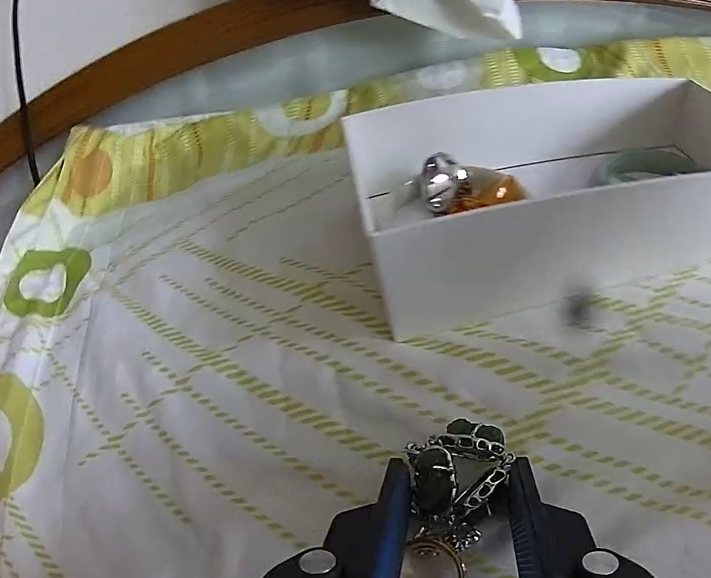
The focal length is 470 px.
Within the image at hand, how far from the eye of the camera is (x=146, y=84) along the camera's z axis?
0.988 feet

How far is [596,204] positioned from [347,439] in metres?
0.10

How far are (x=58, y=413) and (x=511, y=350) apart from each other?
189mm

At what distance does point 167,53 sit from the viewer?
0.29 metres

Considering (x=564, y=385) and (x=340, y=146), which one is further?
(x=340, y=146)

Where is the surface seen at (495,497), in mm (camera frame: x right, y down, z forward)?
(34, 53, 108)

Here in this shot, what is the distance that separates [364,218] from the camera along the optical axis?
13.7 centimetres

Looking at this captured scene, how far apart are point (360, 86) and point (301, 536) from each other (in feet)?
0.98

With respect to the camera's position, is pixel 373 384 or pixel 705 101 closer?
pixel 373 384

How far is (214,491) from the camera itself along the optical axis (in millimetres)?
136

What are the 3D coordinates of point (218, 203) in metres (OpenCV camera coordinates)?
(-0.078, -0.049, 0.258)

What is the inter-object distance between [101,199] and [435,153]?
0.23 m

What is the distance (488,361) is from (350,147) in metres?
0.09

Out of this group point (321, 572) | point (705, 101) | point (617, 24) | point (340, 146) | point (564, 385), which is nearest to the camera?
point (321, 572)

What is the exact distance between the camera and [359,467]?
0.428ft

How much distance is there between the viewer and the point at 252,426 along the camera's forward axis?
0.489ft

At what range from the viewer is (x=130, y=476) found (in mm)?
146

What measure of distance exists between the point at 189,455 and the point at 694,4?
45.1 cm

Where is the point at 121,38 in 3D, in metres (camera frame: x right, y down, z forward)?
(-0.194, -0.199, 0.304)

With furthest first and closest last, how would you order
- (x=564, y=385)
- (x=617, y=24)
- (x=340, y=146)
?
(x=617, y=24) > (x=340, y=146) > (x=564, y=385)

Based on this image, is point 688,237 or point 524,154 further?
point 524,154

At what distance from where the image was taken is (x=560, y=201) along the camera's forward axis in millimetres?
128

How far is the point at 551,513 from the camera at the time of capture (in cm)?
7.9
